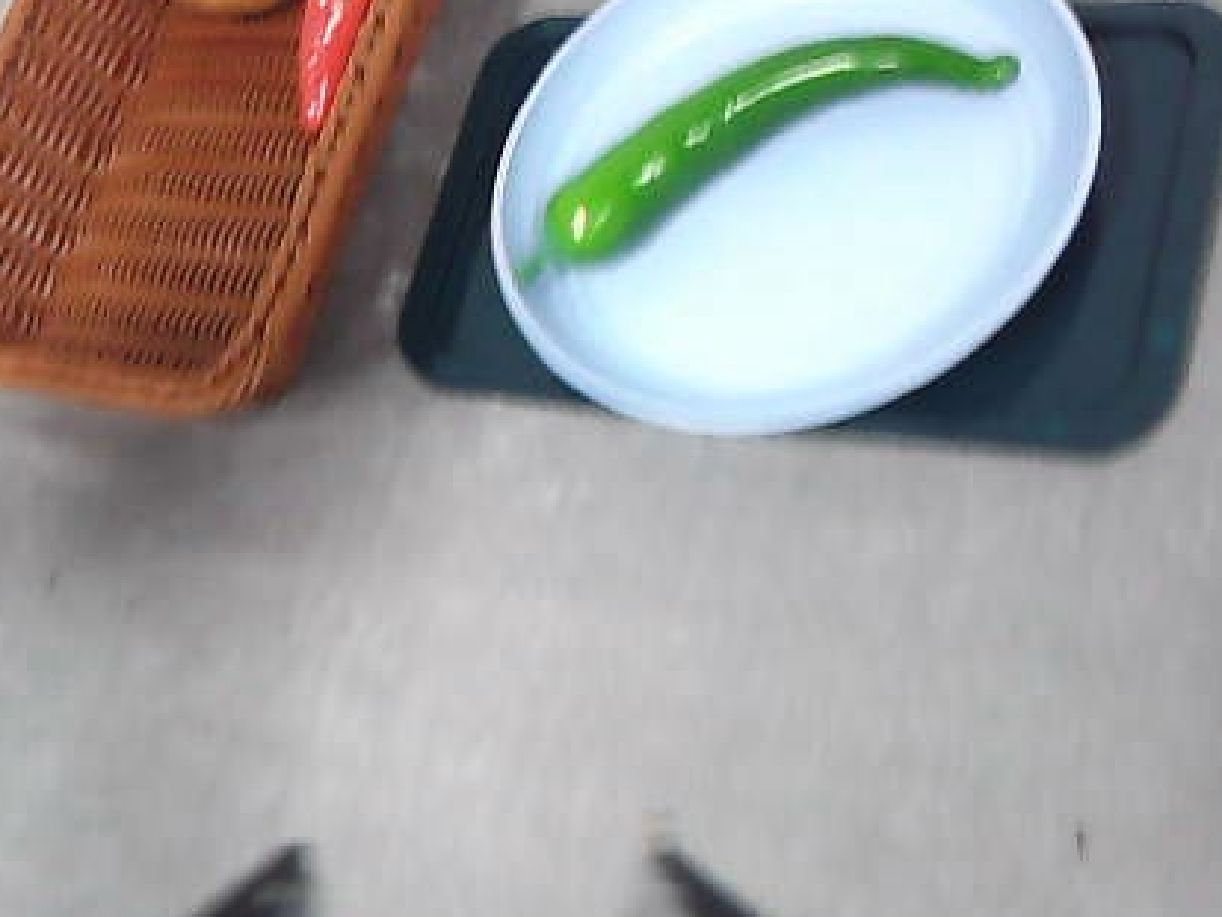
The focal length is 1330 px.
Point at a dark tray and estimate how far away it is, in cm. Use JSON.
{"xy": [1081, 374], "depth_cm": 41.0}
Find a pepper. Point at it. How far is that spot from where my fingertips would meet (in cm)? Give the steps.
Where the fingertips would meet: pixel (475, 877), depth: about 13.4 cm
Pepper: pixel (625, 193), depth: about 45.6 cm
Forward = object depth - fingertip depth = 45.6 - 13.4 = 32.2 cm
Right of the fingertips: about 5.1 cm
Down from the fingertips: about -17.2 cm
Distance = sqrt(forward^2 + right^2 + down^2) = sqrt(32.2^2 + 5.1^2 + (-17.2)^2) = 36.9 cm
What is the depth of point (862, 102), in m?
0.46
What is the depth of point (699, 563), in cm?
44.2
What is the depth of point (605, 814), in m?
0.43
